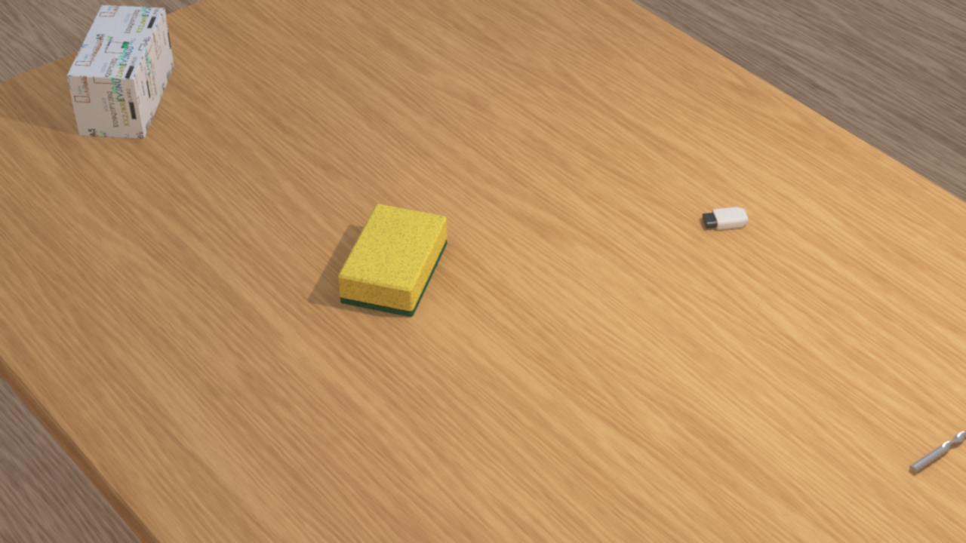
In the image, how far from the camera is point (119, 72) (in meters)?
1.526

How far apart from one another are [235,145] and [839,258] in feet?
1.903

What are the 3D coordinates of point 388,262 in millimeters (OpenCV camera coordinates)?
(-81, -7, 1381)

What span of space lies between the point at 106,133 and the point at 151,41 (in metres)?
0.099

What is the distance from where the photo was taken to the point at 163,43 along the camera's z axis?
1.612 m

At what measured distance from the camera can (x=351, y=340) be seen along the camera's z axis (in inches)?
53.42

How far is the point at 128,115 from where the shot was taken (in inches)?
60.95

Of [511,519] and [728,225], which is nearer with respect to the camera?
[511,519]

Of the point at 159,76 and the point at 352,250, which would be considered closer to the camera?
the point at 352,250

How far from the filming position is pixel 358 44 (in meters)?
1.686

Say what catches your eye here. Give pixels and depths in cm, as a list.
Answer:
- plug (725, 218): 145.6 cm

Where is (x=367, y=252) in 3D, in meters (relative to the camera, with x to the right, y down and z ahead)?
(-0.100, -0.017, 1.391)

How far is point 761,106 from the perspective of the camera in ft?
5.254

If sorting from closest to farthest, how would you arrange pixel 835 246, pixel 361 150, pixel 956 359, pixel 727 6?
pixel 956 359 < pixel 835 246 < pixel 361 150 < pixel 727 6

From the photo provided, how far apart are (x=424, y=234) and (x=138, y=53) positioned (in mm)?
360

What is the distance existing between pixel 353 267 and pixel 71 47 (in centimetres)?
167.8

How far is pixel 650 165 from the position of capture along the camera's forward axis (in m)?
1.532

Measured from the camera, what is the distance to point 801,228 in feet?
4.799
